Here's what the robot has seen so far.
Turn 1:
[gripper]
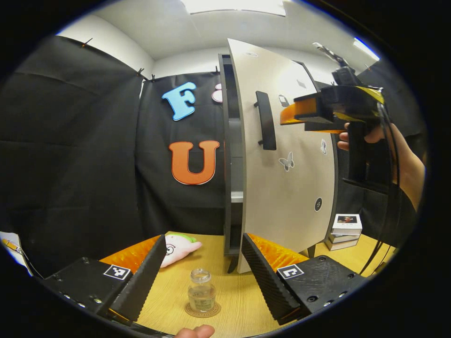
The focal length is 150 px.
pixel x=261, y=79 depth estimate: 11.6 in.
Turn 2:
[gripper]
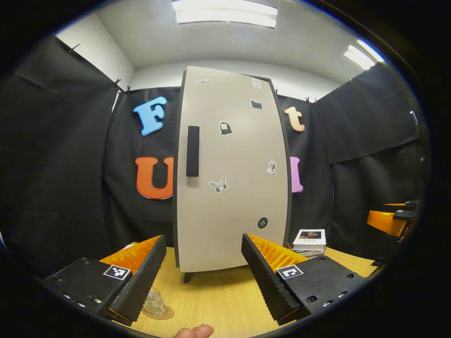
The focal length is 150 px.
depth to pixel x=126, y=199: 28.8 in.
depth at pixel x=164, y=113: 34.4 in.
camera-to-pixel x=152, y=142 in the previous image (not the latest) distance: 32.2 in.
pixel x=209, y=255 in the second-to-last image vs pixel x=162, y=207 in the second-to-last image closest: Pixel x=209, y=255 in the second-to-last image.
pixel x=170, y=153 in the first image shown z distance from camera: 33.0 in.
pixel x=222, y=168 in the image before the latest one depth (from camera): 31.9 in.
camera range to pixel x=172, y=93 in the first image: 33.7 in.
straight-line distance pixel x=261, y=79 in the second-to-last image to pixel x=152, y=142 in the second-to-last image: 29.5 in.
